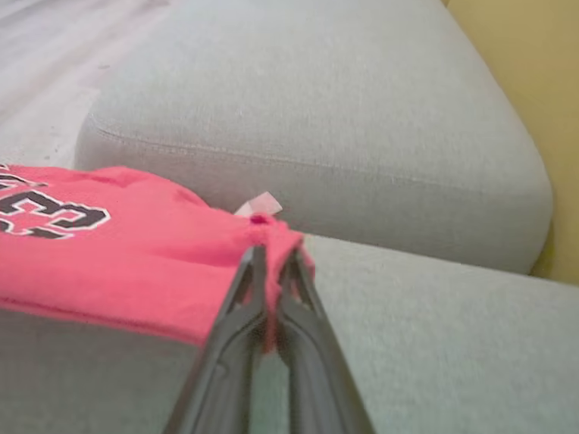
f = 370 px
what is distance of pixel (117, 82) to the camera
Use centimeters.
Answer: 42.9
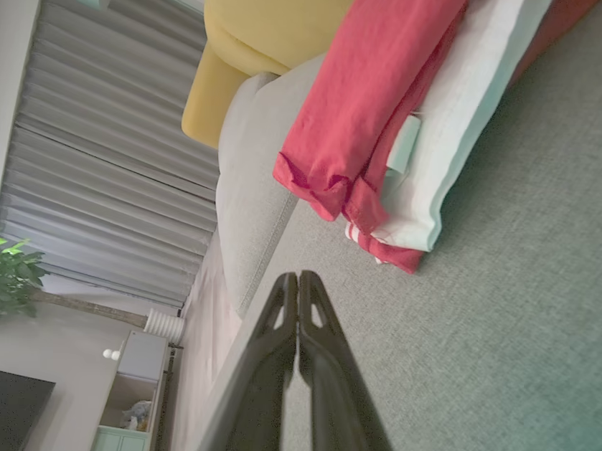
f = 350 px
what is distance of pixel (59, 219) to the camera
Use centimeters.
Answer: 353.9
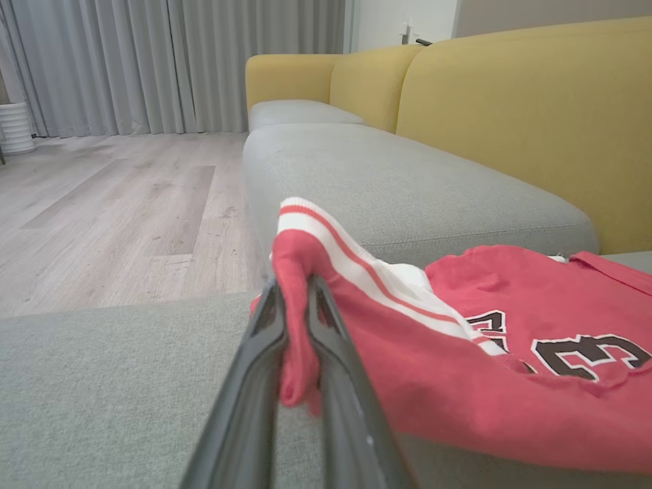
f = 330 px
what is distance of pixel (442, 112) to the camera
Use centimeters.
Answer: 117.7
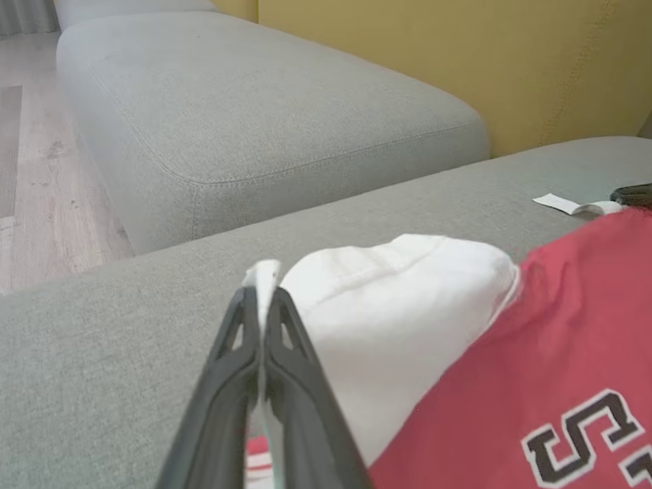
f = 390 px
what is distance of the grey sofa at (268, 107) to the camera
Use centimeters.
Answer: 55.3
